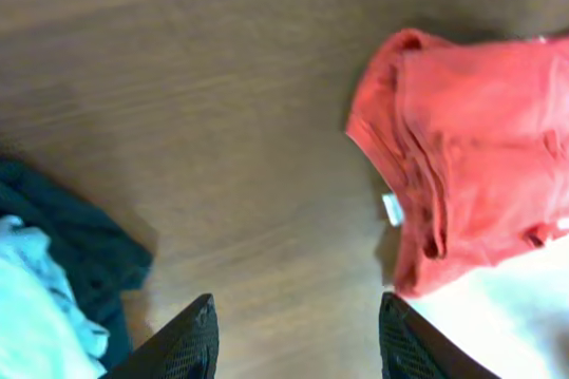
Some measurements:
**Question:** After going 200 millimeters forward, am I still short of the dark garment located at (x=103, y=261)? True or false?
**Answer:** False.

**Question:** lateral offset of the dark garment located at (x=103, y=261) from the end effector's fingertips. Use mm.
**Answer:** Left 172 millimeters.

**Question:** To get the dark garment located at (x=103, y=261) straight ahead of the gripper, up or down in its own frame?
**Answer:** Down.

